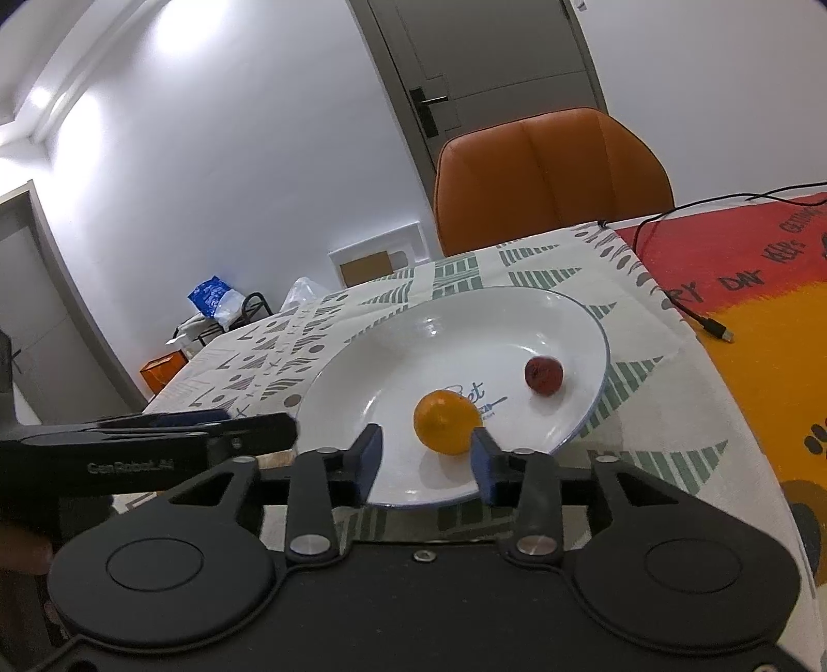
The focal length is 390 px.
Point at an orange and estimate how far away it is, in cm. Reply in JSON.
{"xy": [447, 422], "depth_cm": 21.1}
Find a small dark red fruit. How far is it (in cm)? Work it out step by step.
Location: (543, 375)
Opposite edges: (544, 355), (544, 396)
Span in pixels = 396 - 355 = 41 px
True span ≈ 2.5 cm
Depth = focal length * true span / span in pixels = 390 * 2.5 / 41 = 23.8 cm
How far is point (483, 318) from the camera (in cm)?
30.4
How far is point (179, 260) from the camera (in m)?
1.898
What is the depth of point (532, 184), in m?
0.700
